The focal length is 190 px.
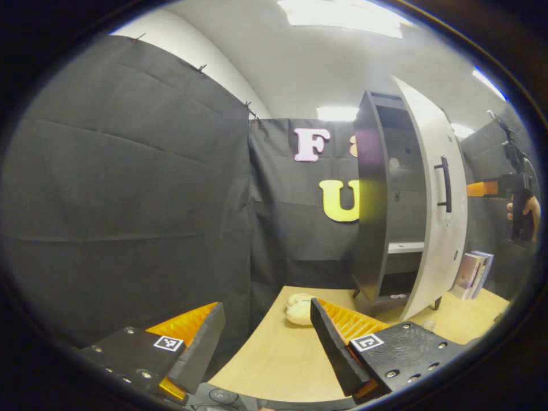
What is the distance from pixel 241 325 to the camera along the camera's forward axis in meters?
1.073

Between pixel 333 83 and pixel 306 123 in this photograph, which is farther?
pixel 333 83

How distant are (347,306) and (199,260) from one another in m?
0.802

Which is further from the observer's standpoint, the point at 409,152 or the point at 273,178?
the point at 273,178

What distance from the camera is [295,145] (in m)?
1.501

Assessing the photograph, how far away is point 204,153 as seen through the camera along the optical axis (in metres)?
1.004

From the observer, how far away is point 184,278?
745 millimetres

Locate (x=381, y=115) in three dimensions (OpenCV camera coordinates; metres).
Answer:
(0.524, -0.497, 0.671)

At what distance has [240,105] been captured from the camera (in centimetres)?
145.9

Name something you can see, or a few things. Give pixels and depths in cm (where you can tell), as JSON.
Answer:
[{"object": "cabinet", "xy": [377, 200], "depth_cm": 63.2}, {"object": "wooden counter", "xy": [274, 359]}, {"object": "plush toy", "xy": [299, 309], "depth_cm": 58.9}]

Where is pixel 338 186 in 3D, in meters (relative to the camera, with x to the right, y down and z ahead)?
(0.486, -0.164, 1.311)

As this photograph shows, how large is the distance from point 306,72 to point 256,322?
383.9 centimetres

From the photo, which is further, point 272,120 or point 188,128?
point 272,120

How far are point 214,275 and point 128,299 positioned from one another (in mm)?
561

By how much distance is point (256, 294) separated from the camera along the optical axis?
127.1cm

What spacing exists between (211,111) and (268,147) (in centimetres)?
61.4

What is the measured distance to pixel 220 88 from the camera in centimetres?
116.3

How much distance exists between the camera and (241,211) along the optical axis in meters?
1.335
